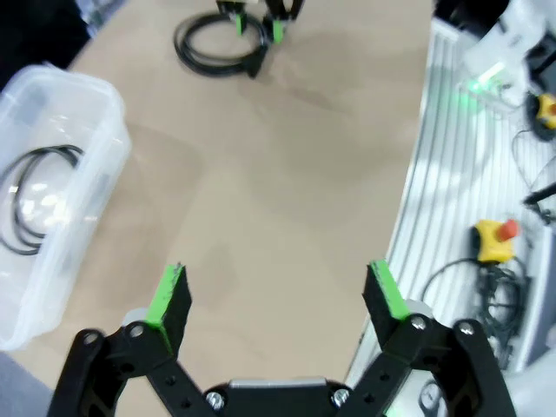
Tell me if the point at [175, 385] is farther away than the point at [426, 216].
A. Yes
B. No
B
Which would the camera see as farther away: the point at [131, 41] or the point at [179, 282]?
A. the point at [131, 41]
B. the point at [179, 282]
A
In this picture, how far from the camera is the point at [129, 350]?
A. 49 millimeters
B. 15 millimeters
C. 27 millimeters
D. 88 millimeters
D
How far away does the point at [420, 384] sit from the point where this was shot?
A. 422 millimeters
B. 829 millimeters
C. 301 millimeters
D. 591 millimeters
A
